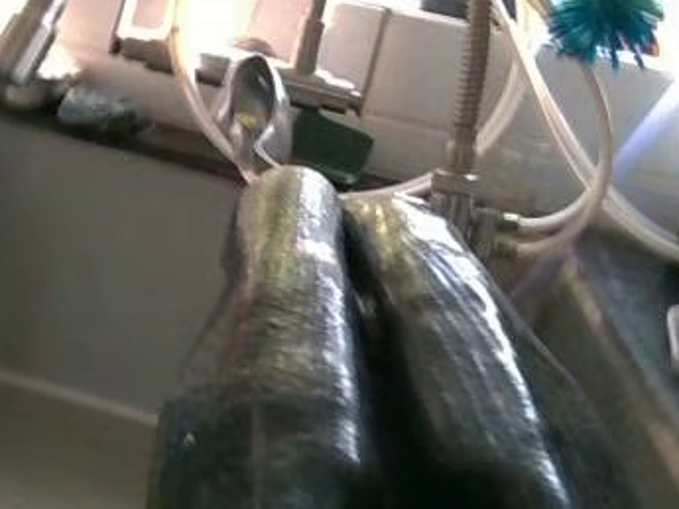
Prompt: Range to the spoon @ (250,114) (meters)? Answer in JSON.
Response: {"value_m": 0.537}

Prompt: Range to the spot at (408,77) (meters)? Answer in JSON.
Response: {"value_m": 0.590}

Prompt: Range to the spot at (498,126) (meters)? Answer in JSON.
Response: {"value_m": 0.565}

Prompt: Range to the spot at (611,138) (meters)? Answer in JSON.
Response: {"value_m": 0.475}

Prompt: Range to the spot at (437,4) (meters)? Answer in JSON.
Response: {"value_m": 0.593}

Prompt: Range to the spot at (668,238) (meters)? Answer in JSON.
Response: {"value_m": 0.538}

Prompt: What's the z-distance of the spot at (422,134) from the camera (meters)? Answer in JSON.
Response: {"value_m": 0.605}

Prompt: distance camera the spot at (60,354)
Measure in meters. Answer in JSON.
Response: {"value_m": 0.627}

